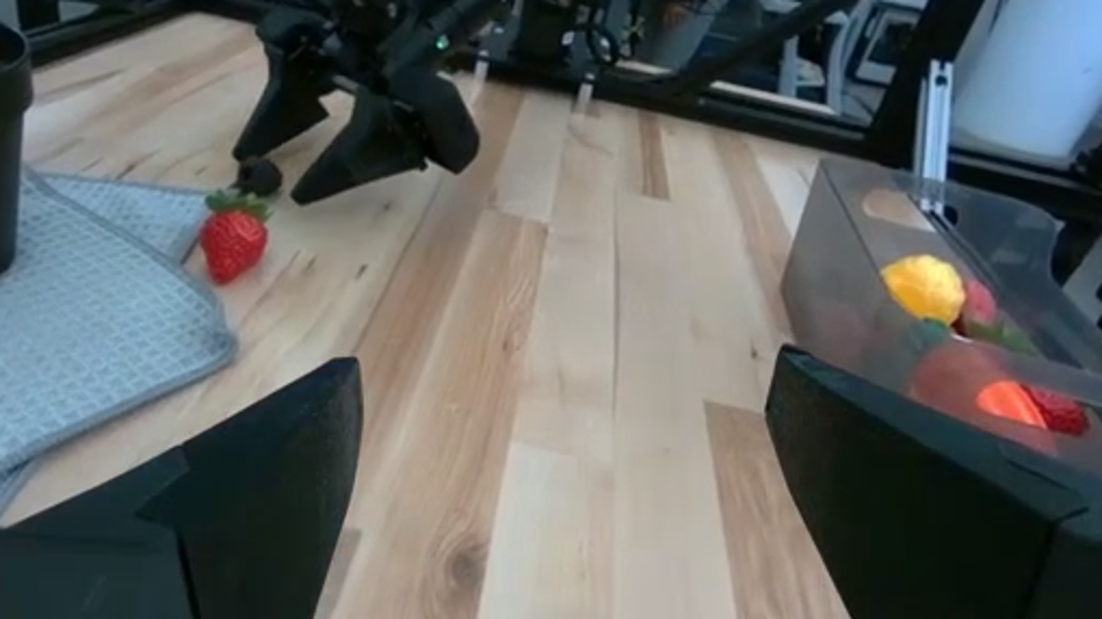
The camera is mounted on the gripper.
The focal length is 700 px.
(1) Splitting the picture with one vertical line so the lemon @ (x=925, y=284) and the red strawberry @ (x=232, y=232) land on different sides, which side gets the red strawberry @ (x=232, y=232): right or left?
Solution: left
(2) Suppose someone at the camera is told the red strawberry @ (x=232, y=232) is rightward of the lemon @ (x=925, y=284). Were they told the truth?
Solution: no
